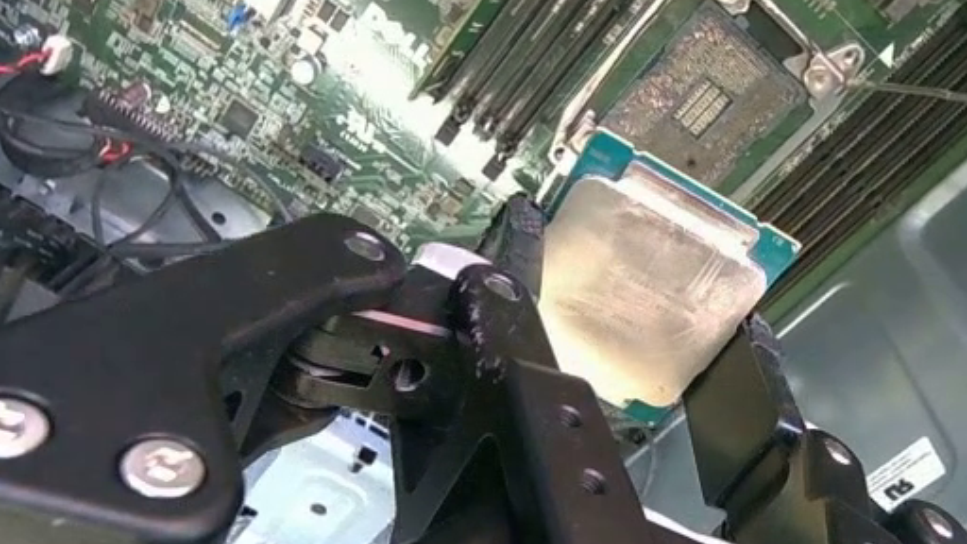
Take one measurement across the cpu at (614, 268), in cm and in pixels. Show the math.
True size ≈ 4.2 cm
Edges: (544, 226), (729, 337)
Apparent size = √((729 − 544)² + (337 − 226)²) = 216 px
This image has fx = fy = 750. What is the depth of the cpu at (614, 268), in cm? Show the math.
Depth = focal length × true size / apparent size = 750 × 4.2 / 216 = 14.6 cm
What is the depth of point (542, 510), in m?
0.072
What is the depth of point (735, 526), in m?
0.122
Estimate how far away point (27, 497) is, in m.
0.053
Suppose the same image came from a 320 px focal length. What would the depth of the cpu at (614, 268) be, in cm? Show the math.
Depth = focal length × true size / apparent size = 320 × 4.2 / 216 = 6.2 cm
